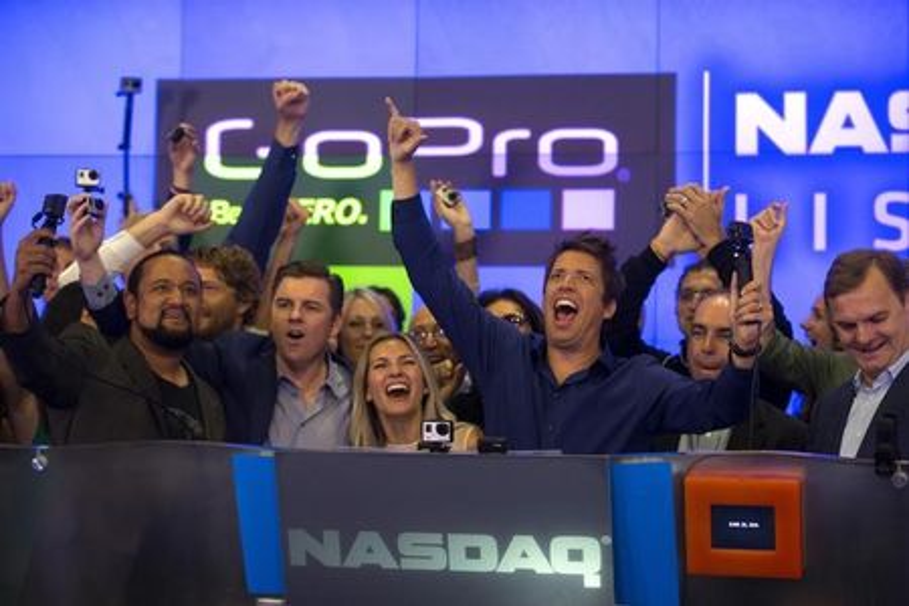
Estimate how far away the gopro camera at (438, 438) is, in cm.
262.9
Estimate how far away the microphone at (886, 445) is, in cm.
243.5
